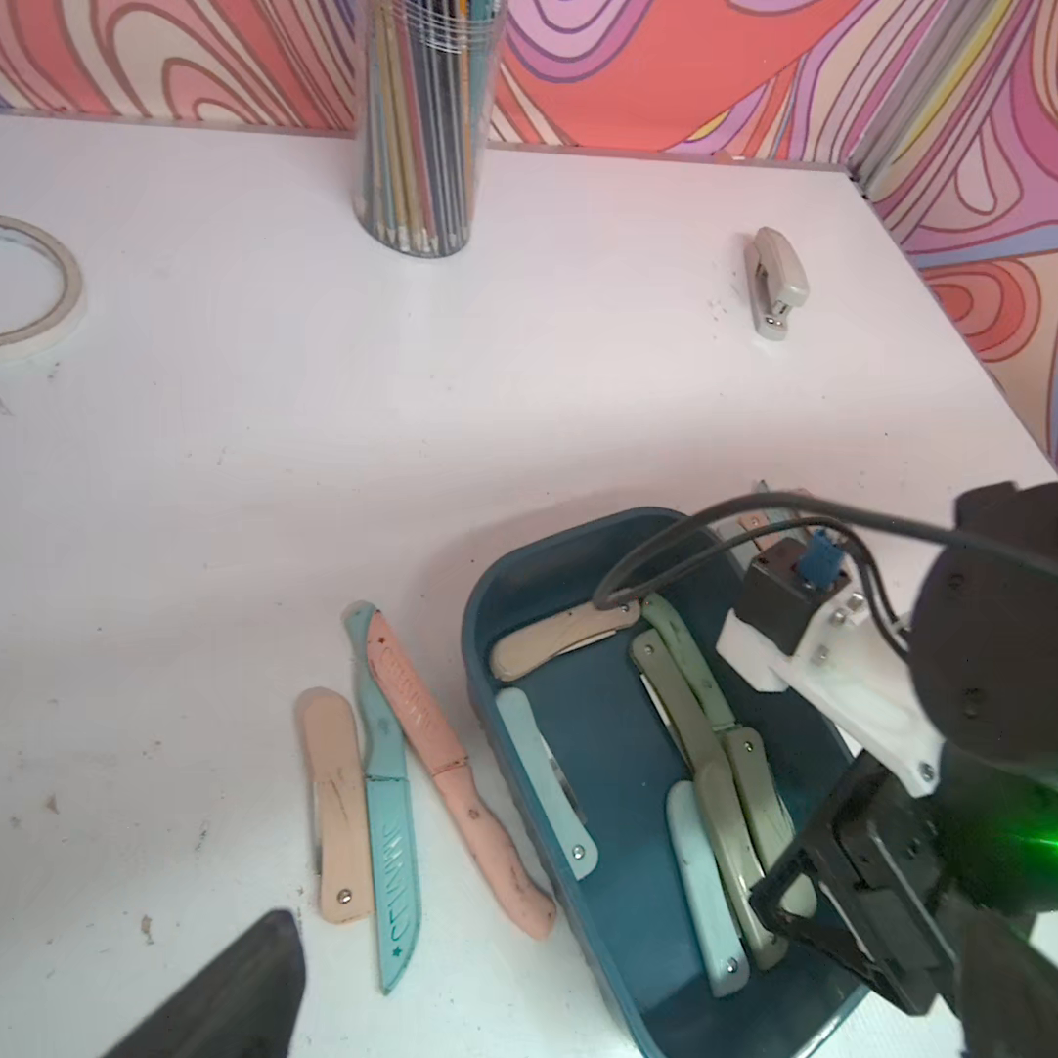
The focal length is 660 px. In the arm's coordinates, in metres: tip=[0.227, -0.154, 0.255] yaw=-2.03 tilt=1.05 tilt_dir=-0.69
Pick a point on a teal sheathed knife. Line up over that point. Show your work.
Teal sheathed knife: pixel (386, 768)
Going straight down, the gripper lands at: (419, 982)
Gap right in the picture ≈ -0.028 m
Gap up in the picture ≈ 0.082 m
Picture right, in the arm's axes = (cos(yaw), sin(yaw)) = (cos(-2.03), sin(-2.03)) = (-0.443, -0.896)
Picture up, in the arm's axes = (-sin(yaw), cos(yaw)) = (0.896, -0.443)
Move = gap right × picture right + gap up × picture up = -0.028 × (-0.443, -0.896) + 0.082 × (0.896, -0.443) = (0.086, -0.011) m
Target = tip + move = (0.227, -0.154) + (0.086, -0.011) = (0.313, -0.165) m
Distance to move = √(0.086² + (-0.011)²) = 0.087 m
Lined up before the move (within 0.02 m)? 0.087 ≥ 0.02, so no
